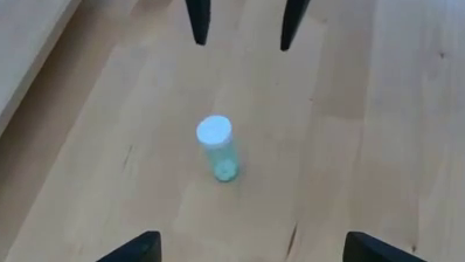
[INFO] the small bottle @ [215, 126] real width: 1 in
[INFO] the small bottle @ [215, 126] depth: 11 in
